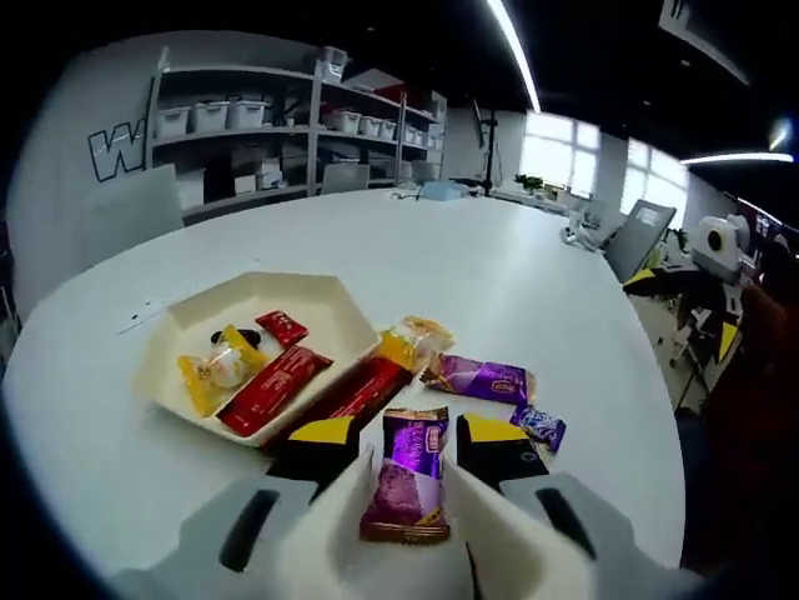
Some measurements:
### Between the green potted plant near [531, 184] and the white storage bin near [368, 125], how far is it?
227.4 cm

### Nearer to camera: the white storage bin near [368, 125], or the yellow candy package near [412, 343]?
the yellow candy package

